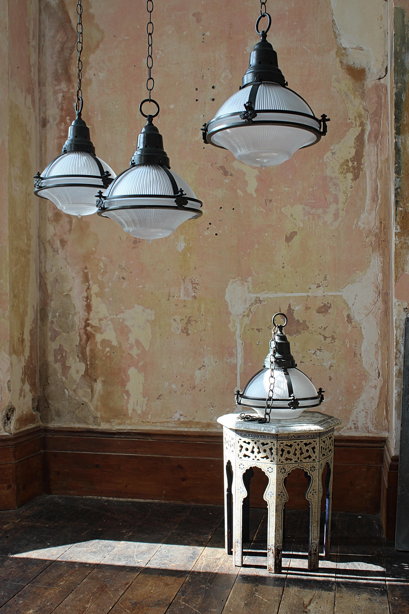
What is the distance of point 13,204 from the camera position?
3736 millimetres

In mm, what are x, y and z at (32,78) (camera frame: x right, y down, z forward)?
(-1227, -1624, 3906)

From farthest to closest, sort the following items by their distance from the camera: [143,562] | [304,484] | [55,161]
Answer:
[304,484]
[143,562]
[55,161]

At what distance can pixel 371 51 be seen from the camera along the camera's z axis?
3.51 m

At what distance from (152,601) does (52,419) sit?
1.84 metres

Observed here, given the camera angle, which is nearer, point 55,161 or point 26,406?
point 55,161

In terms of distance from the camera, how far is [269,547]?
8.82 ft

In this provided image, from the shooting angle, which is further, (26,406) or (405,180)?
(26,406)

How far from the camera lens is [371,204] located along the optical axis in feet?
11.6

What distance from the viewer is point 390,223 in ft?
11.2

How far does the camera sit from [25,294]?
3.86 m

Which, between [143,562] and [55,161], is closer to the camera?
[55,161]

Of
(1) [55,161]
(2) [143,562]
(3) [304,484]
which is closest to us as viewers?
(1) [55,161]

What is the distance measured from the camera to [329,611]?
2387 millimetres

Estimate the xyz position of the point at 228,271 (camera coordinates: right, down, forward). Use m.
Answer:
(0.17, -0.24, 3.73)

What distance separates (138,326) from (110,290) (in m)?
0.33

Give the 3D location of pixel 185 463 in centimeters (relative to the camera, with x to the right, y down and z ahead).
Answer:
(-13, 107, 377)

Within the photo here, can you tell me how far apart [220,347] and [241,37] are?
208 cm

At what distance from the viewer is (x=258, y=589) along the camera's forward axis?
2564 mm

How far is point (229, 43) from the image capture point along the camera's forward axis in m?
3.69

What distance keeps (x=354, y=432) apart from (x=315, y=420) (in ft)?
2.94

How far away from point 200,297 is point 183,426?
0.90 m

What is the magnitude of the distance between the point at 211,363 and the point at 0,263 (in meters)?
1.57
